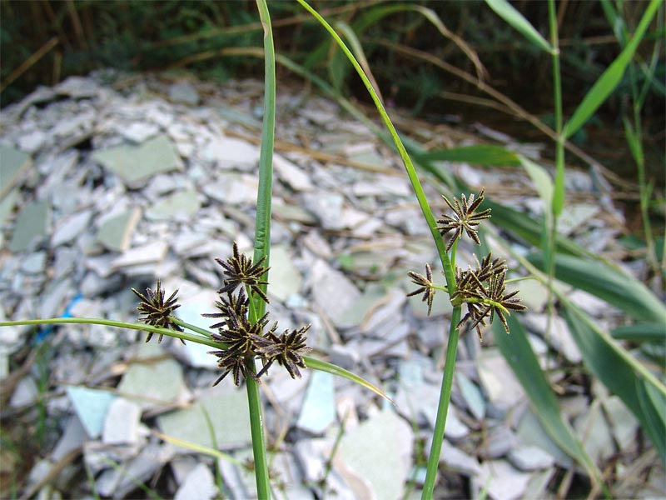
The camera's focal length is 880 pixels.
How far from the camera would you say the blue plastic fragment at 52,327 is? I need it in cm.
roughly 107.5 cm

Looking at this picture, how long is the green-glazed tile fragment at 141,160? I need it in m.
roughly 0.114 m

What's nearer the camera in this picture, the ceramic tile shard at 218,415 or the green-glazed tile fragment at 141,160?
the ceramic tile shard

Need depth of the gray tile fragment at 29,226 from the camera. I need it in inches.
roughly 46.9 in

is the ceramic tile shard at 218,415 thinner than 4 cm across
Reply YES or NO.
NO

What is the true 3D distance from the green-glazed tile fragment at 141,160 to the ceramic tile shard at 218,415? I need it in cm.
roughly 40.0 cm

